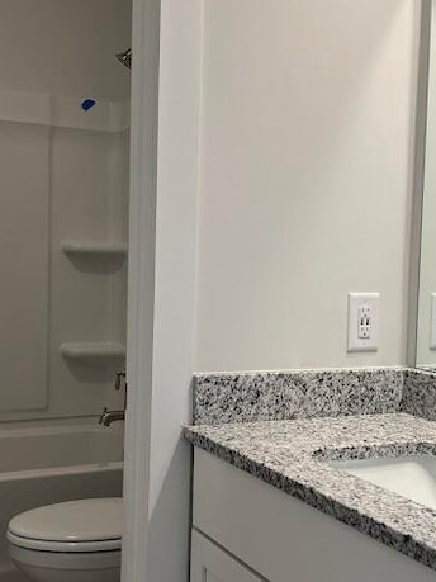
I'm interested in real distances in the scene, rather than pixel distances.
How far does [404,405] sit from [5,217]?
2.07 metres

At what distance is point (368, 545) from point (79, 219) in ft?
8.59

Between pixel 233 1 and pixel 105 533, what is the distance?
1.41m

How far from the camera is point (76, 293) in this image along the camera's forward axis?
3.53 meters

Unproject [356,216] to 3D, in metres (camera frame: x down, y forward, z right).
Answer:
(-0.16, 1.77, 0.29)

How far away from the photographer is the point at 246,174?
5.39 feet

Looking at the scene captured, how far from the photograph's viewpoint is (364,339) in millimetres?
1789

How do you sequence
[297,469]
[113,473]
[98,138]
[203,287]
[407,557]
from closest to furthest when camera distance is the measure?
[407,557], [297,469], [203,287], [113,473], [98,138]

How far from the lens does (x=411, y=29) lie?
1.81 meters

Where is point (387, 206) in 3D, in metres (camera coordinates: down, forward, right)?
(-0.18, 1.81, 0.37)

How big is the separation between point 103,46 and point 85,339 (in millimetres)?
1236

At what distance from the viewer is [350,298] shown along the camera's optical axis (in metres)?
1.77

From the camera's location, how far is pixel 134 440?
64.1 inches

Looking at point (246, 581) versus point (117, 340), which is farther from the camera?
point (117, 340)

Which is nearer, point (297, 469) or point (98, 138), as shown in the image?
point (297, 469)

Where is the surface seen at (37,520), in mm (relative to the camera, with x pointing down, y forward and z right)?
(652, 2352, -513)

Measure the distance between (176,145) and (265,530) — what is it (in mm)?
709

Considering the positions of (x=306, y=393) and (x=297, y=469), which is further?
(x=306, y=393)

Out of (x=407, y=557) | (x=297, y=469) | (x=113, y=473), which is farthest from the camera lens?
(x=113, y=473)

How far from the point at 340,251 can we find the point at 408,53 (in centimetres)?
46

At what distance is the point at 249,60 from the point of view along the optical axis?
5.36ft

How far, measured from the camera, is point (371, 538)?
108 cm

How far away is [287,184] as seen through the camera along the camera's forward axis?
1.68 meters
